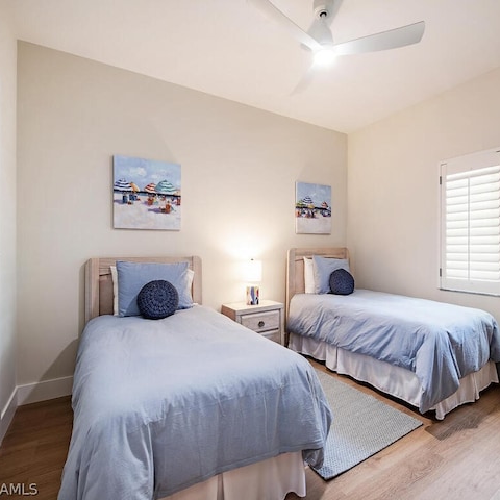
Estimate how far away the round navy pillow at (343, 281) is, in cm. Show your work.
Opposite edges: (341, 268), (341, 295)
Actual size ≈ 29.9 cm
Size in the image = 295 - 268 = 27 px
Focal length ≈ 310 px
Depth = focal length * actual size / size in the image = 310 * 29.9 / 27 = 343.3 cm
